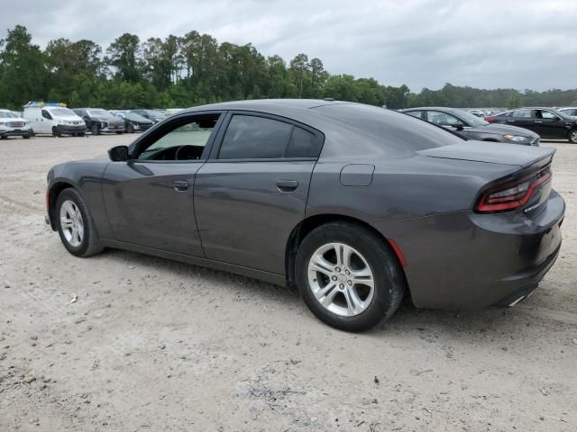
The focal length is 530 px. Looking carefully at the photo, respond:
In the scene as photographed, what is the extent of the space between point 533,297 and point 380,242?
1538 mm

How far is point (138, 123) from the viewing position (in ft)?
110

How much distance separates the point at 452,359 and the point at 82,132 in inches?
1147

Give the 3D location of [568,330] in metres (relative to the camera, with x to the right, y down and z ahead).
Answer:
(1.81, 0.74, 3.42)

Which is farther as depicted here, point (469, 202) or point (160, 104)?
point (160, 104)

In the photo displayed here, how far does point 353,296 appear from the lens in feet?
11.1

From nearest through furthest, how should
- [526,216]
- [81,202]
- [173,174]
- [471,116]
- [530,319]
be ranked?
[526,216] → [530,319] → [173,174] → [81,202] → [471,116]

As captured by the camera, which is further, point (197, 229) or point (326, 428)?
point (197, 229)

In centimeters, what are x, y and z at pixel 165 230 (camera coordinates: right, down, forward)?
(-101, 12, 434)

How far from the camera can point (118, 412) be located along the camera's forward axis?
266 centimetres

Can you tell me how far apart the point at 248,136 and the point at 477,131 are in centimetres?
948

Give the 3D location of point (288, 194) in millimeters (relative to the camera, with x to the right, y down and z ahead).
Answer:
(-3, -143, 3555)

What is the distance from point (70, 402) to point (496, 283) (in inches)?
94.5

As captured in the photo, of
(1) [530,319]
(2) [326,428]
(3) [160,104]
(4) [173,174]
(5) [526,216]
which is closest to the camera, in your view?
(2) [326,428]

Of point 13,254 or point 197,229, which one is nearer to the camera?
point 197,229

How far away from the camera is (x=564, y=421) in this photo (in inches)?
98.3

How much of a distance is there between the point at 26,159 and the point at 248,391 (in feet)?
49.7

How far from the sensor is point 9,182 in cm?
1073

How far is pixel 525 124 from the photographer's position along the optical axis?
20.5 meters

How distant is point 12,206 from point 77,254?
11.5ft

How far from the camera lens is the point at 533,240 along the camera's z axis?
2.99 meters

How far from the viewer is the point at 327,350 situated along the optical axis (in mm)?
3248

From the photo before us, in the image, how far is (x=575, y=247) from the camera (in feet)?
17.0
